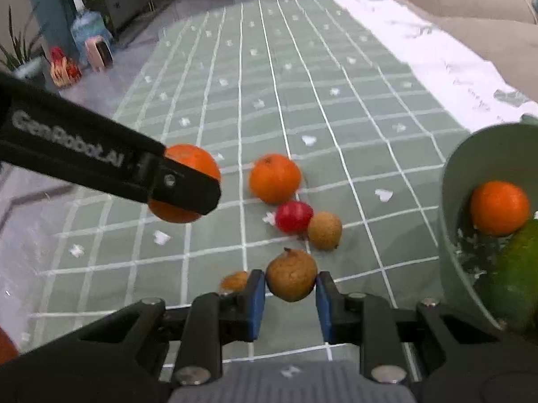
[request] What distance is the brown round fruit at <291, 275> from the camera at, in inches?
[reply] About 5.1 in
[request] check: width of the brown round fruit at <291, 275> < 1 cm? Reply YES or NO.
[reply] NO
